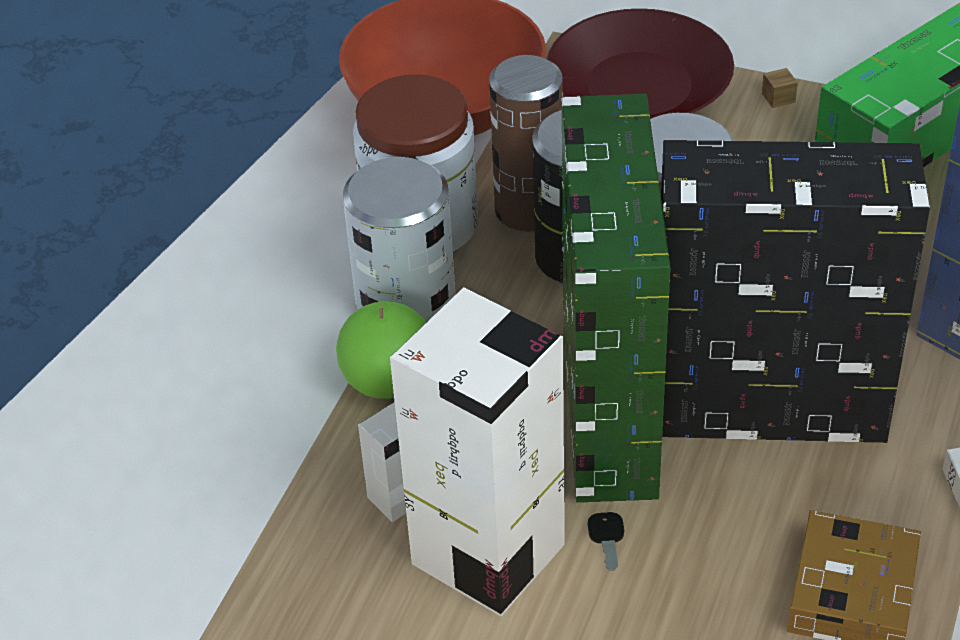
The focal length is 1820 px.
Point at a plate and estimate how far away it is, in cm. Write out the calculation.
Pixel: (644, 59)
Edge pixels: (557, 39), (729, 82)
Span in pixels = √((729 − 557)² + (82 − 39)²) = 177 px
Physical span ≈ 15.2 cm
Distance = focal length × physical span ÷ span in pixels = 1820 × 15.2 ÷ 177 = 156.3 cm
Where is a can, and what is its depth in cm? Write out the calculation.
Pixel: (400, 235)
Edge pixels: (393, 157), (403, 303)
Span in pixels = √((403 − 393)² + (303 − 157)²) = 146 px
Physical span ≈ 10.4 cm
Distance = focal length × physical span ÷ span in pixels = 1820 × 10.4 ÷ 146 = 129.6 cm
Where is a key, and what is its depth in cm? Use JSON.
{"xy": [607, 534], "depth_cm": 118.2}
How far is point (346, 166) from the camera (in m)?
1.459
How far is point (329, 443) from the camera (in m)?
1.250
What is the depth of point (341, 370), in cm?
125.9
